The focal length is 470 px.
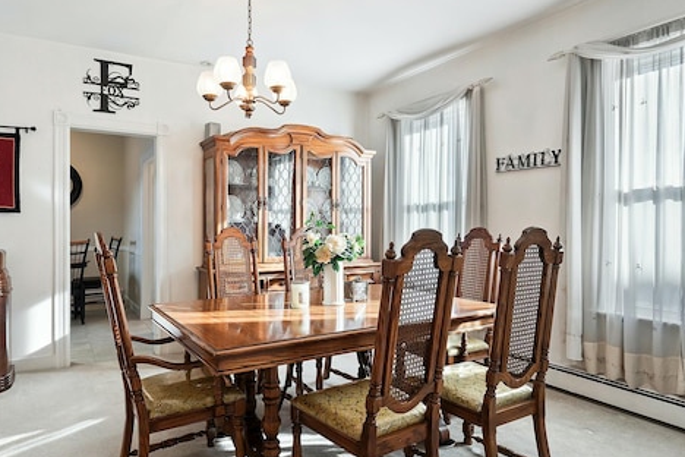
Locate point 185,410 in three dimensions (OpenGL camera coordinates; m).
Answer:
(-0.65, -0.75, -1.86)

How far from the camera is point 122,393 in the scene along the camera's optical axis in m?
3.17

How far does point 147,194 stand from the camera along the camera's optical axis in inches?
225

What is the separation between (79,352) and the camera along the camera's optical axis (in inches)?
166

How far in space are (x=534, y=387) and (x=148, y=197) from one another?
16.1ft

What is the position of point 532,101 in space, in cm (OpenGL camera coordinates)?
(143, 96, -382)

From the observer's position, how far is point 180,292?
427cm

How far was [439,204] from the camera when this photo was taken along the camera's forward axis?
179 inches

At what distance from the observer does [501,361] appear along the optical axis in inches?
77.0

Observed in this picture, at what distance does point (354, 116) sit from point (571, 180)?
2.73 m

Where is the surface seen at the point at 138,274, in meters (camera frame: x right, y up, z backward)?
(-2.76, -0.62, -6.09)

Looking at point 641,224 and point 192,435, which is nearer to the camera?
point 192,435

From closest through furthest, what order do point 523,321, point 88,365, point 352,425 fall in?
point 352,425, point 523,321, point 88,365

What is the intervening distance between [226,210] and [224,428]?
7.07 feet

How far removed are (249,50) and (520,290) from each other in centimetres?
187

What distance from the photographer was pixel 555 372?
3.61 metres

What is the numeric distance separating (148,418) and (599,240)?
2.99m

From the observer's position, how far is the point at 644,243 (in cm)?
313

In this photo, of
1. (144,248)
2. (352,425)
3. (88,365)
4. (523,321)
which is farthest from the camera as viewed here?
(144,248)

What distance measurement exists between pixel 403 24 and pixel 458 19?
41 cm

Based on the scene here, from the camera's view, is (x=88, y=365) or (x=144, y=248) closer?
(x=88, y=365)

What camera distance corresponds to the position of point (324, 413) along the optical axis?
1.82 m

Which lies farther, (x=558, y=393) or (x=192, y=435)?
(x=558, y=393)
